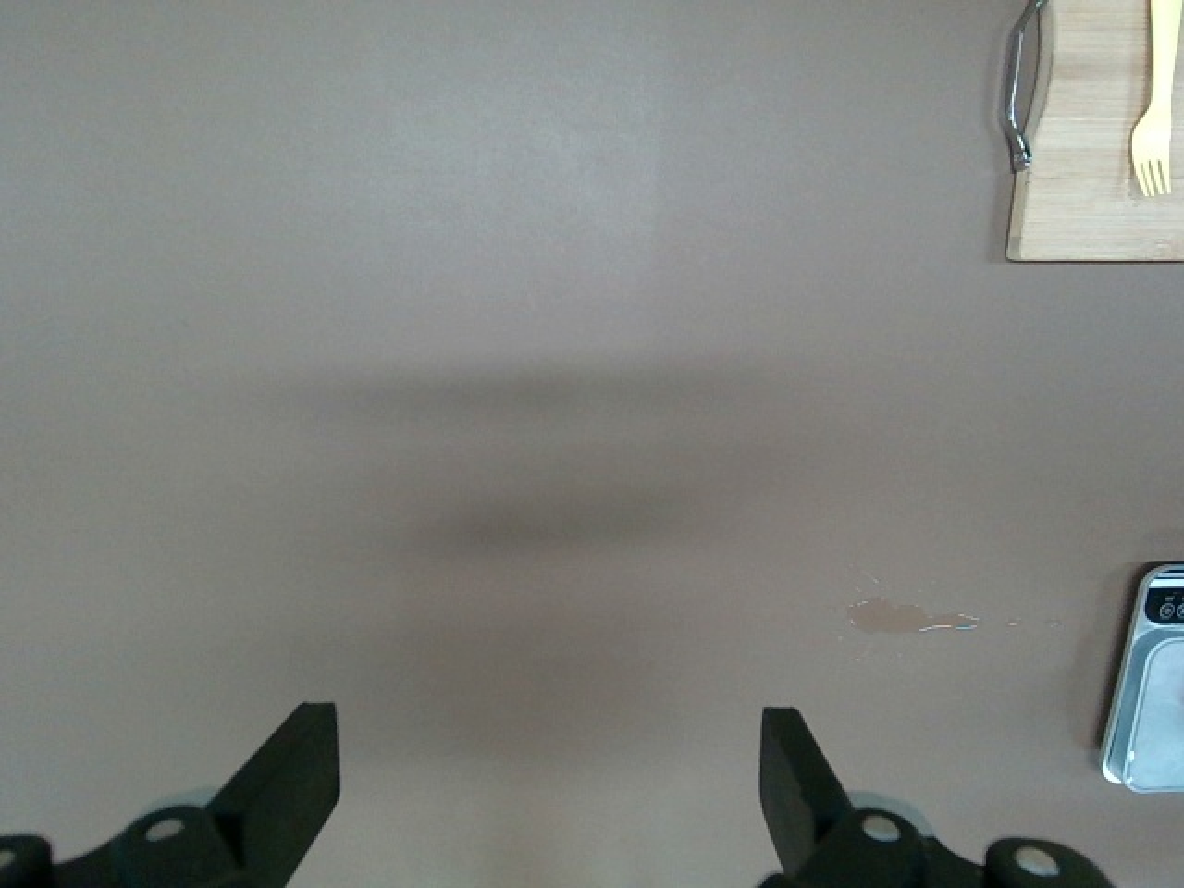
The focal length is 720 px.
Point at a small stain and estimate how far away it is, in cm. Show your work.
Location: (874, 615)
Endpoints: (847, 613), (979, 621)
Size in the image = √((979 − 847)² + (621 − 613)²) = 132 px
Physical size ≈ 11.2 cm
Depth = focal length × physical size / size in the image = 720 × 11.2 / 132 = 61.1 cm
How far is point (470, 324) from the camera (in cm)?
49.3
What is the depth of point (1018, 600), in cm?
58.1
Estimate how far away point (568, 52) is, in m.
0.452
